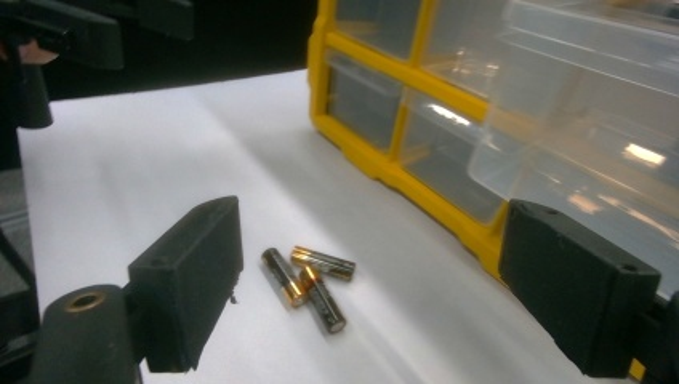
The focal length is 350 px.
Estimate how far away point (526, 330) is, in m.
0.244
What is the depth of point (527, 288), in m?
0.087
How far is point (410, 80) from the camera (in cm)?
29.4
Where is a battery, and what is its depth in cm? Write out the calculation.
Pixel: (279, 268)
Edge pixels: (268, 250), (302, 305)
Apparent span = sqrt((302 - 268)^2 + (305 - 250)^2) = 65 px
Actual span: about 4.7 cm
Depth = focal length * actual span / apparent span = 350 * 4.7 / 65 = 25.3 cm
